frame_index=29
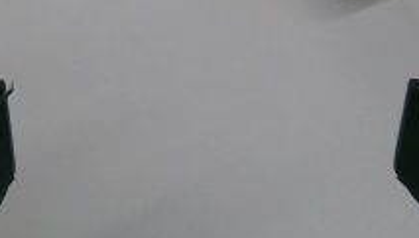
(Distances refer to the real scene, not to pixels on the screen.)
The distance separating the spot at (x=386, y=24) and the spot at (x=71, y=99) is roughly 10.9 inches.
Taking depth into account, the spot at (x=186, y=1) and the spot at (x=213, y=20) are 1.4 inches apart.
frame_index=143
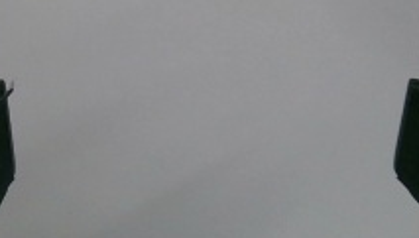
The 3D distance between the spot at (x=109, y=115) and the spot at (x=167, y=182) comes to 2.2 inches.
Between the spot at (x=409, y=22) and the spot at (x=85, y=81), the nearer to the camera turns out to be the spot at (x=85, y=81).
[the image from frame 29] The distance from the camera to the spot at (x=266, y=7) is 14.9 inches.
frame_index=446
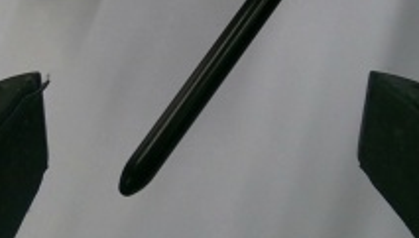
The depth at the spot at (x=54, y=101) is 10.4 inches.
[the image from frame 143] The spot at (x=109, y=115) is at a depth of 9.6 inches.
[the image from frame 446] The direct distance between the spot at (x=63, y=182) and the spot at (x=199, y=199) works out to 3.4 inches.
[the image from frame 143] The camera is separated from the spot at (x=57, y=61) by 10.6 inches.
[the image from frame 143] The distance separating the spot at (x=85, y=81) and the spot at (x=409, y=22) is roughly 9.5 inches.
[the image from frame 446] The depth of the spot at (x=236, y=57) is 4.2 inches.
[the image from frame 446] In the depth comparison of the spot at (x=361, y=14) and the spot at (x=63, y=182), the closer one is the spot at (x=361, y=14).
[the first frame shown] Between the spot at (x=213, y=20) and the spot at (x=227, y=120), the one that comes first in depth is the spot at (x=227, y=120).
